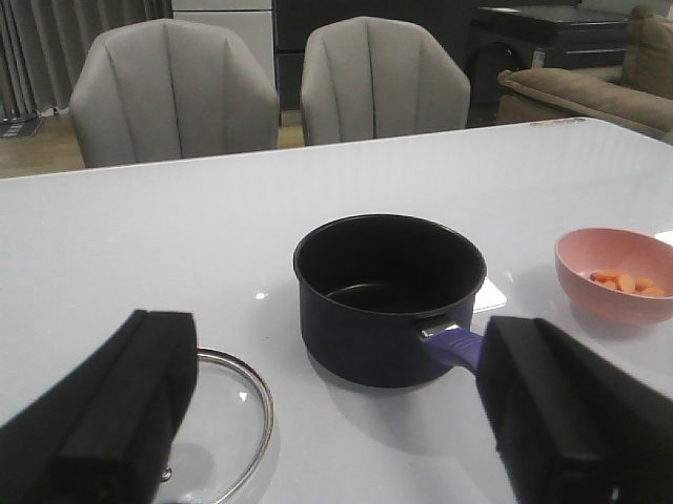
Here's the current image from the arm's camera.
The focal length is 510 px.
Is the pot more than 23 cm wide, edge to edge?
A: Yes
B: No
B
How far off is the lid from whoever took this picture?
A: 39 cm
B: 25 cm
A
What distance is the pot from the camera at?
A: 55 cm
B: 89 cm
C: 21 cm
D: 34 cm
A
